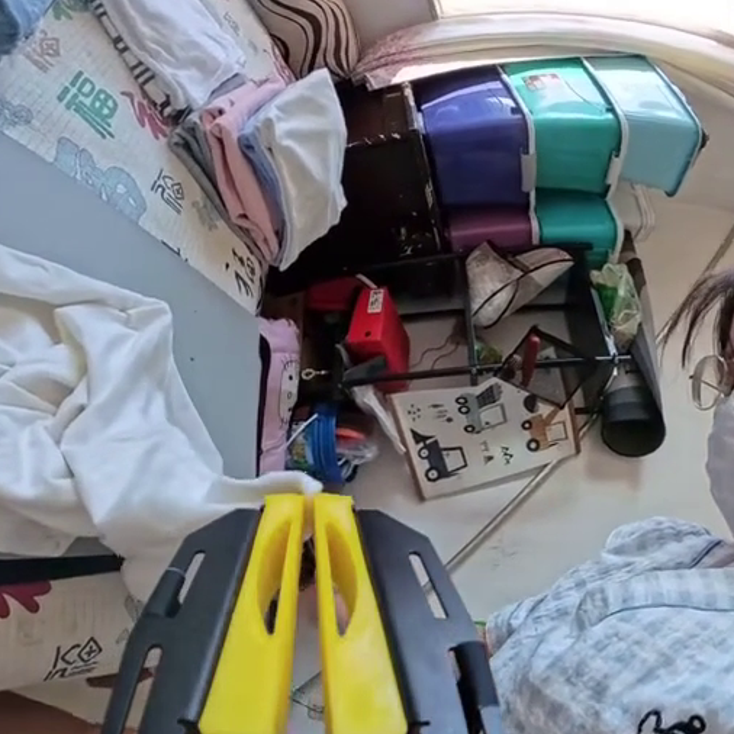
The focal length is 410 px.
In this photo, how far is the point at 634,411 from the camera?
4.629ft

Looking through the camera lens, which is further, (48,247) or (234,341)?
(234,341)

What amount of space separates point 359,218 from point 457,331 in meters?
0.704

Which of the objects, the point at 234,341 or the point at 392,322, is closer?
the point at 234,341

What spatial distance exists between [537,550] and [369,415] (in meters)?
0.895

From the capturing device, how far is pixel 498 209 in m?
1.644

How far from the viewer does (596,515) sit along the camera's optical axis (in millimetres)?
1471

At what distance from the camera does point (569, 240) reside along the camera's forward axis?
1.587 meters

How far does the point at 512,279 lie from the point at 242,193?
42.91 inches

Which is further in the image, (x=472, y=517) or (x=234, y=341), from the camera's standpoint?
(x=472, y=517)

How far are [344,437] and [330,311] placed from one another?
52.0 cm

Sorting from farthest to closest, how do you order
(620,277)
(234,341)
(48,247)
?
(620,277) > (234,341) > (48,247)

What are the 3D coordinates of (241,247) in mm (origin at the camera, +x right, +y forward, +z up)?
(-265, 873, 273)

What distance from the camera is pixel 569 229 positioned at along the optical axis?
5.145 feet

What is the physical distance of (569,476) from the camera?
156.5 cm

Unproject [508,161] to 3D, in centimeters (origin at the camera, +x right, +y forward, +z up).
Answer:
(50.8, 138.3, 75.6)

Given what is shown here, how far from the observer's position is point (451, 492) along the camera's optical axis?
5.471 feet

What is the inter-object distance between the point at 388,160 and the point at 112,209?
1.103 meters

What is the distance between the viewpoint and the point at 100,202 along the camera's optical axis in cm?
49.4

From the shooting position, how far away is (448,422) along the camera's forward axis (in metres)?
1.653

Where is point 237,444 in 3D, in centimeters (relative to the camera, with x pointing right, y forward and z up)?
(-24.3, 72.8, -13.9)

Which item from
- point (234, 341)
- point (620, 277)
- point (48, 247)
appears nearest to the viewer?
point (48, 247)

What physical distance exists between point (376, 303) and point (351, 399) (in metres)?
0.396
